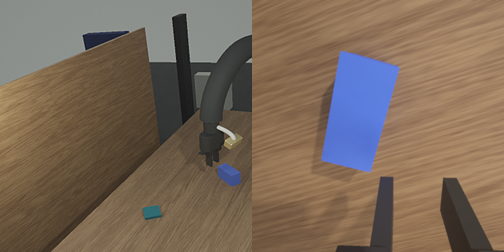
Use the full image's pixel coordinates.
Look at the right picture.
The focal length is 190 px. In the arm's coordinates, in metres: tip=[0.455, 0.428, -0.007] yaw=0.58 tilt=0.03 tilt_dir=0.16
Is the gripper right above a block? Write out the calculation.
Block: pixel (358, 110)
Spot straight below the gripper: (407, 142)
Offset right in the picture ~ -0.039 m
Offset up in the picture ~ 0.045 m
Picture right, in the arm's axes = (cos(yaw), sin(yaw)) = (cos(0.58), sin(0.58)) = (0.836, 0.548)
Picture up, in the arm's axes = (-sin(yaw), cos(yaw)) = (-0.548, 0.836)
Move = offset right * picture right + offset up * picture up = -0.039 * (0.836, 0.548) + 0.045 * (-0.548, 0.836) = (-0.057, 0.016) m
New position = tip + move = (0.455, 0.428) + (-0.057, 0.016) = (0.398, 0.444) m
Distance to move = sqrt((-0.057)**2 + 0.016**2) = 0.059 m
Lined up (within 0.02 m)? 0.059 >= 0.02, so no
